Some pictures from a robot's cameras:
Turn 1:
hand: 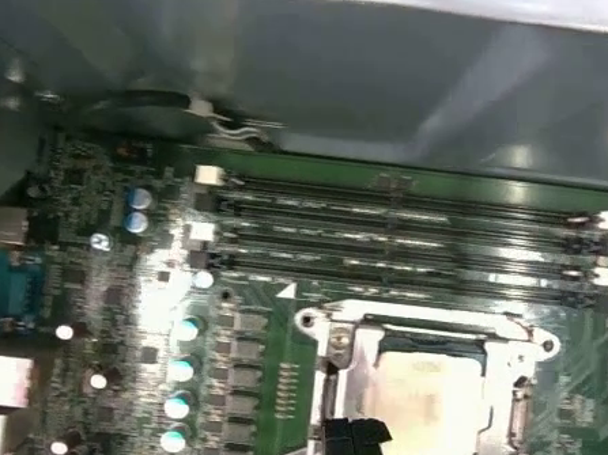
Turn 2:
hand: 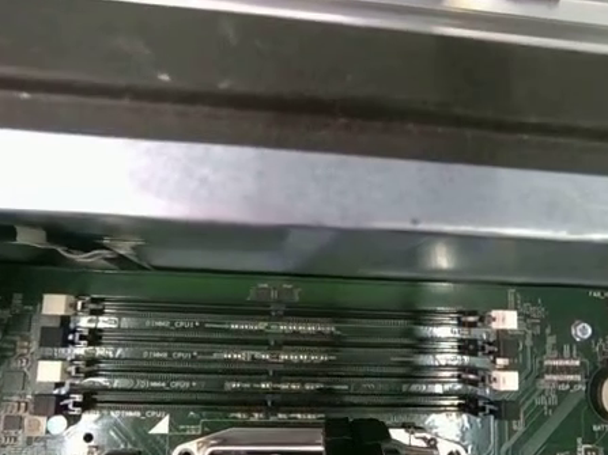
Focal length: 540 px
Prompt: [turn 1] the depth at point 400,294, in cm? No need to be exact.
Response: 21 centimetres

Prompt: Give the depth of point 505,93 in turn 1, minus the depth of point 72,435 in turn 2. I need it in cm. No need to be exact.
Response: -6 centimetres

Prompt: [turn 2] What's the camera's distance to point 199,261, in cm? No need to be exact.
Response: 18 centimetres

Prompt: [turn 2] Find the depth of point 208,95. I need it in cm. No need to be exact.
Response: 5 centimetres

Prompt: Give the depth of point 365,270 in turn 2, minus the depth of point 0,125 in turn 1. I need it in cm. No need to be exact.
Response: 4 centimetres

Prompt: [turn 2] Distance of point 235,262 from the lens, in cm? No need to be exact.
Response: 18 centimetres

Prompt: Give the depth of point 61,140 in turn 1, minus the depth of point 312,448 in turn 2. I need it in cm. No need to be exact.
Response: 3 centimetres

